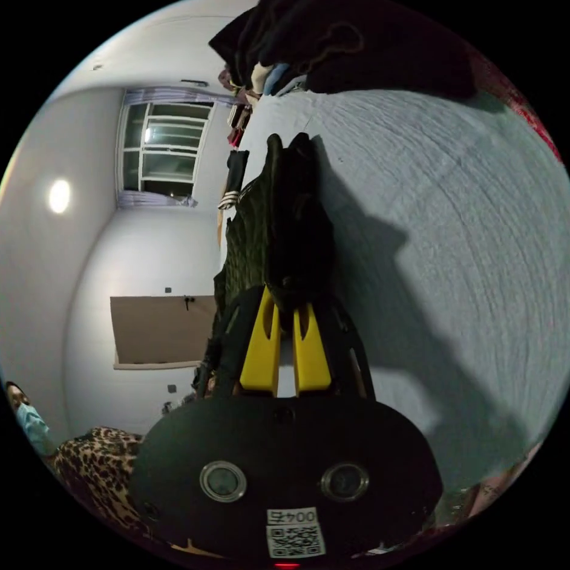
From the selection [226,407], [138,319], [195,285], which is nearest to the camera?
[226,407]

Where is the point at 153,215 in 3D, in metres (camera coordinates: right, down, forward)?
(-2.948, -1.567, 2.966)

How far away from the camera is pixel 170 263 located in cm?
269.5

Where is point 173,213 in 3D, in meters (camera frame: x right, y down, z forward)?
(-2.572, -1.656, 3.219)

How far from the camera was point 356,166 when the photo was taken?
168 millimetres

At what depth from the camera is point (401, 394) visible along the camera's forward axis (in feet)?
0.393

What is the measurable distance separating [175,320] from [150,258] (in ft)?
5.186

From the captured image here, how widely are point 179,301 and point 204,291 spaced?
2.705ft

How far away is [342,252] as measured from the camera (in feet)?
0.643

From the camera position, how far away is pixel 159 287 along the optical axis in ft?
7.899

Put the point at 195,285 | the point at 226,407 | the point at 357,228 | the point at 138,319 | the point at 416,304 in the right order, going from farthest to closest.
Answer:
the point at 195,285, the point at 138,319, the point at 357,228, the point at 416,304, the point at 226,407

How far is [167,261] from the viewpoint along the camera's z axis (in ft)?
8.809

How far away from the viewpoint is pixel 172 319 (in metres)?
1.870

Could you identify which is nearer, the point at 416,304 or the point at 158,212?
the point at 416,304

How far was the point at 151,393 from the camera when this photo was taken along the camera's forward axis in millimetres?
1546

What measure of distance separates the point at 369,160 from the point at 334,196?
2.59 inches

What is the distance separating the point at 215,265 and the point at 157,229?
1603 mm

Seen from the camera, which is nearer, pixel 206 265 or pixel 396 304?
pixel 396 304

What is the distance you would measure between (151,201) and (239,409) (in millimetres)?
4689

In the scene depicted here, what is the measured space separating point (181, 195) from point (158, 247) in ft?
4.979

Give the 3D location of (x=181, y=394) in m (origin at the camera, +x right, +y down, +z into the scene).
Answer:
(-1.403, 1.459, 1.733)

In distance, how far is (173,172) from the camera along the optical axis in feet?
9.437

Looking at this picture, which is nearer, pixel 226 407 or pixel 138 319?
pixel 226 407
